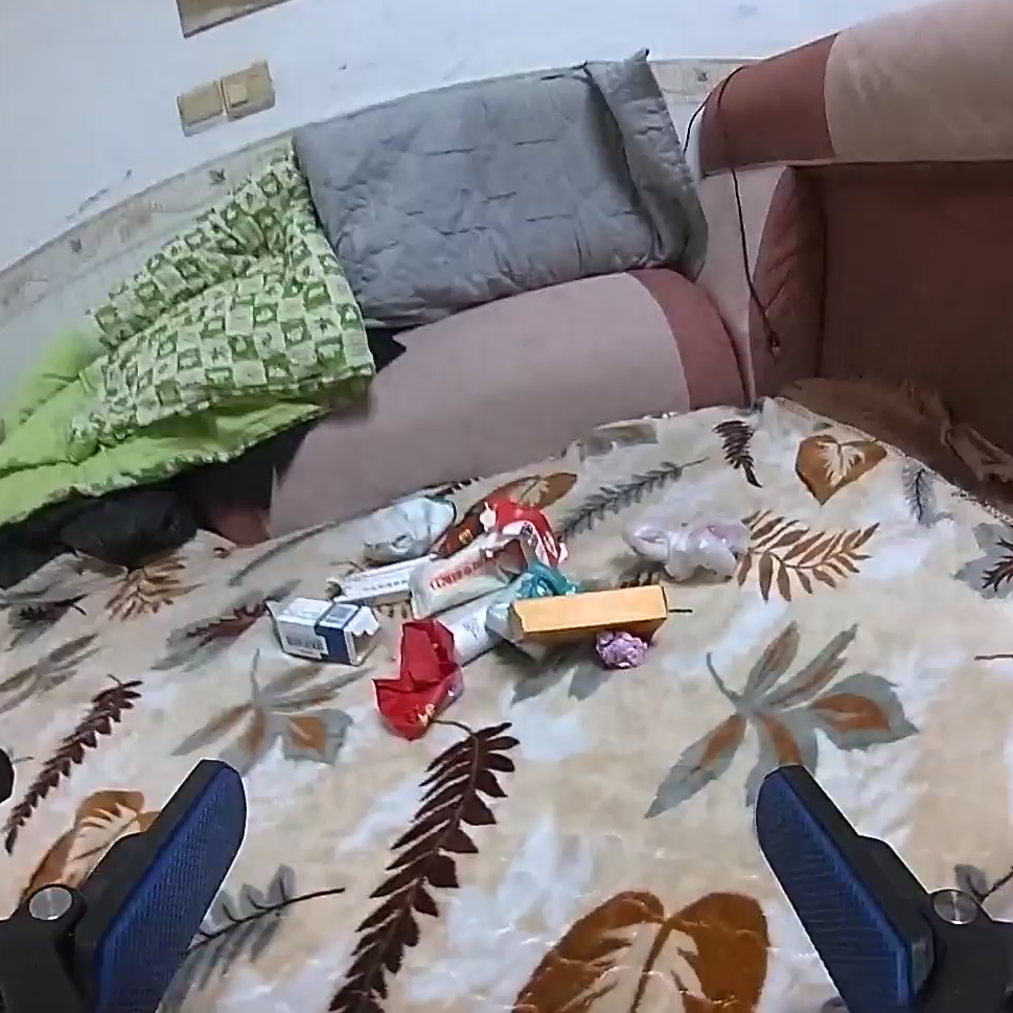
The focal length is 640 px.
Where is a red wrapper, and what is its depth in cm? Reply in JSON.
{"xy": [428, 681], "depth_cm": 43.5}
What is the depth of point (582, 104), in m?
0.788
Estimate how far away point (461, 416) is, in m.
0.828
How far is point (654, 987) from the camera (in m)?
0.240
